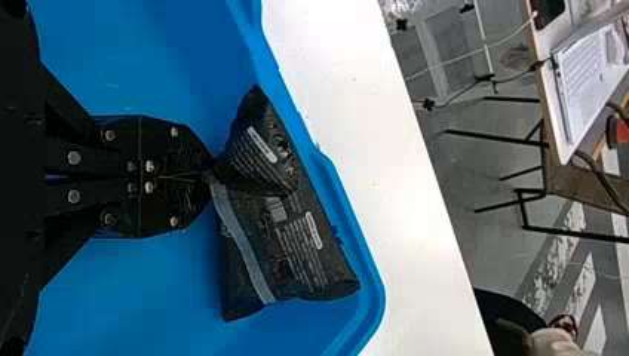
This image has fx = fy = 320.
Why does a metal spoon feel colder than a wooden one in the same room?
Metal conducts heat away from your hand faster than wood does.
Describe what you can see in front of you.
My black gripper is at a shiny black packet with pale printing in a blue tray on a white surface, and beyond it are a grey floor, a chair, a laptop on a table and part of a person.
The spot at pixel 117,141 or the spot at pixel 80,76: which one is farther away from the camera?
the spot at pixel 80,76
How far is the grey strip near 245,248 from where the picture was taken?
approximately 183 mm
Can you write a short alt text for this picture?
A black robotic gripper holds a dark packet over a blue tray.
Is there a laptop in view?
Yes, on the table.
